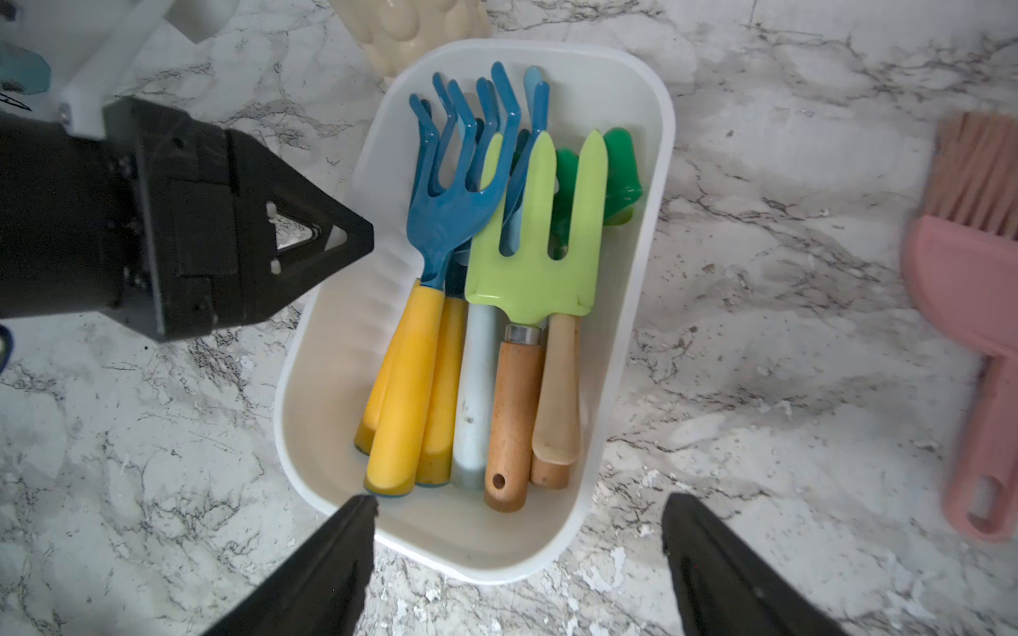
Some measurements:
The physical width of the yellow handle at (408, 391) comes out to one inch.
